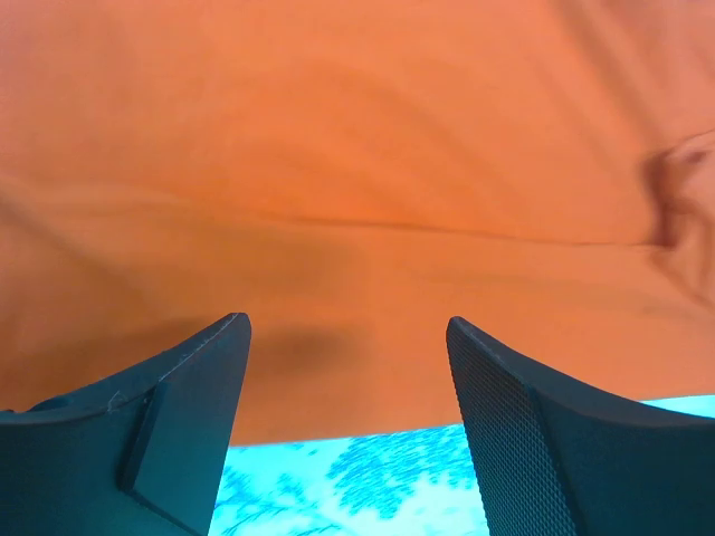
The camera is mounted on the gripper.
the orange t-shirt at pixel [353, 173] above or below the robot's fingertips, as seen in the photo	Above.
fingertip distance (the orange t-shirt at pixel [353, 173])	9.8 centimetres.
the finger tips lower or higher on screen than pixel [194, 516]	Higher.
